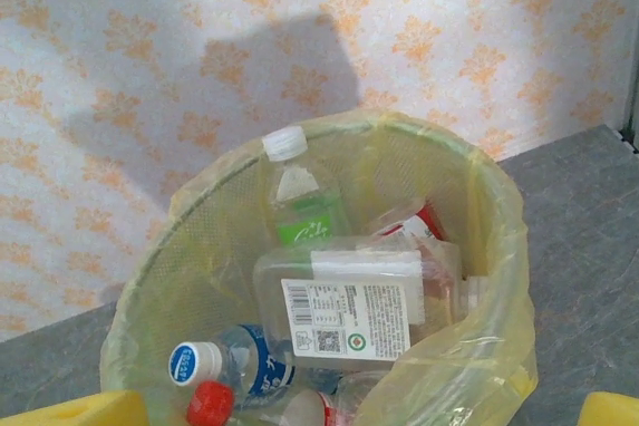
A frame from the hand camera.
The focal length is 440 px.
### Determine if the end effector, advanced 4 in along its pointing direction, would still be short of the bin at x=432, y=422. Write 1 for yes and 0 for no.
0

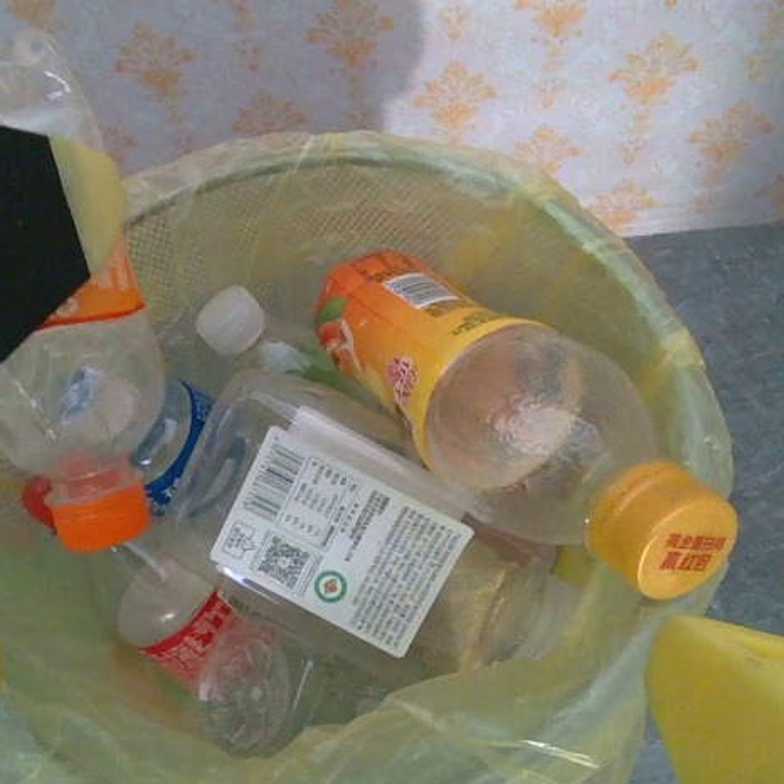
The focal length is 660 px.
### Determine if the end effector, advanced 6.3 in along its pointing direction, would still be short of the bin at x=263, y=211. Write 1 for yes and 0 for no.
1

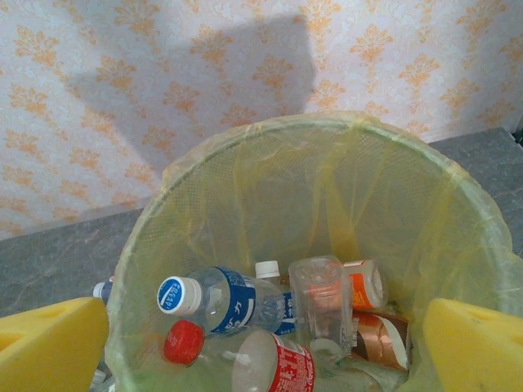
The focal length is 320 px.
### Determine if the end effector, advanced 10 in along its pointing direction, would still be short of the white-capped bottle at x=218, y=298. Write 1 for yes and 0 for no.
0

